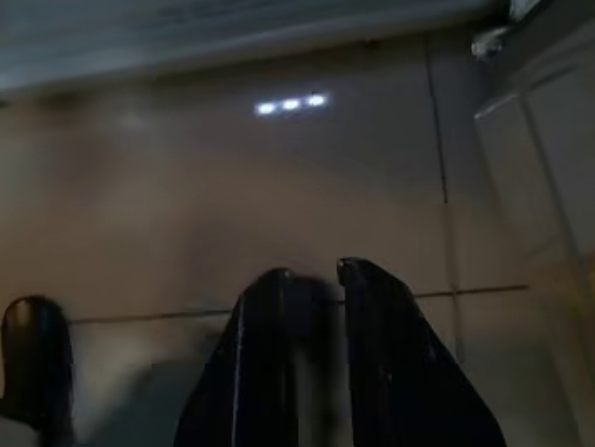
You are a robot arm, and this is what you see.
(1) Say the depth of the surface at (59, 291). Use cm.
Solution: ~66.5 centimeters.
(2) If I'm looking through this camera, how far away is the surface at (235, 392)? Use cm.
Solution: ~7.7 centimeters.
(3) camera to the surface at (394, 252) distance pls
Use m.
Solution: ~0.634 meters.
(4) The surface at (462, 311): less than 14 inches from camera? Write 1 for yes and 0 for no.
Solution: 0
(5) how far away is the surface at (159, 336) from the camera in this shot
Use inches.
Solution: ~26.0 inches.
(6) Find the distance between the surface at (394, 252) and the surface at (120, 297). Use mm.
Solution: ~268 millimeters.
